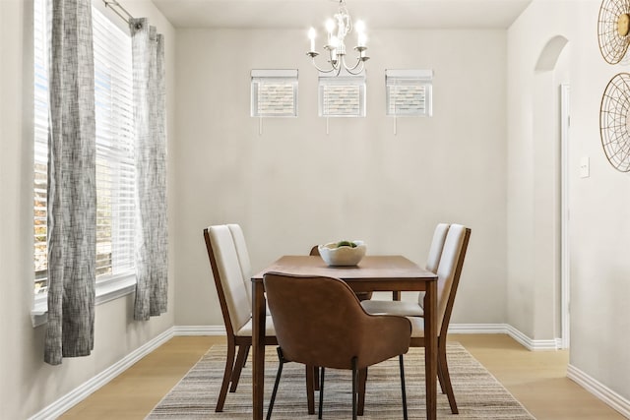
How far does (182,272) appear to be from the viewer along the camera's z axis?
4.81m

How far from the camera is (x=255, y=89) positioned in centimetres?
481

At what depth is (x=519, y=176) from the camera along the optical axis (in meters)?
4.51

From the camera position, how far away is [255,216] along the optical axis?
15.8 ft

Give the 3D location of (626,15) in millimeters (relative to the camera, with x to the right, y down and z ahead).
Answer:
(1590, -995, 2748)

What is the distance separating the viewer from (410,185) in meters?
4.79

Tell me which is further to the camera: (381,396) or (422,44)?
(422,44)

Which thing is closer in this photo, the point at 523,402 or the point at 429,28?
the point at 523,402

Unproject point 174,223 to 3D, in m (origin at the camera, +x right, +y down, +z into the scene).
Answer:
(-1.25, 0.12, 4.78)

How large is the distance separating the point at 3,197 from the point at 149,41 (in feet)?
6.23

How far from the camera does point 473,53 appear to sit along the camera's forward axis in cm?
480

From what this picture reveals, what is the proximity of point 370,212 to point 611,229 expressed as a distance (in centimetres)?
217

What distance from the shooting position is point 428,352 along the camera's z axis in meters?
2.47

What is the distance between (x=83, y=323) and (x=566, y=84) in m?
3.79

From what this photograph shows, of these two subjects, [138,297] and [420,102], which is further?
[420,102]

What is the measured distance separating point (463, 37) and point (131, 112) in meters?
2.93

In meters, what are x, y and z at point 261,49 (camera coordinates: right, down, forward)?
(-0.48, -1.44, 4.82)

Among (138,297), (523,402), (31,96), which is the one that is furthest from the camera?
(138,297)

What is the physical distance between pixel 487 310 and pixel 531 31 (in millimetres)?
2367

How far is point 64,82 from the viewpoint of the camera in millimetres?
2635

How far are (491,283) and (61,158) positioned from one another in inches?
144

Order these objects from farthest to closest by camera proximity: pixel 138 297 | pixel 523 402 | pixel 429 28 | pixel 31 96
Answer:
pixel 429 28 → pixel 138 297 → pixel 523 402 → pixel 31 96

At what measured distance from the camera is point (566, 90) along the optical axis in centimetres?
420
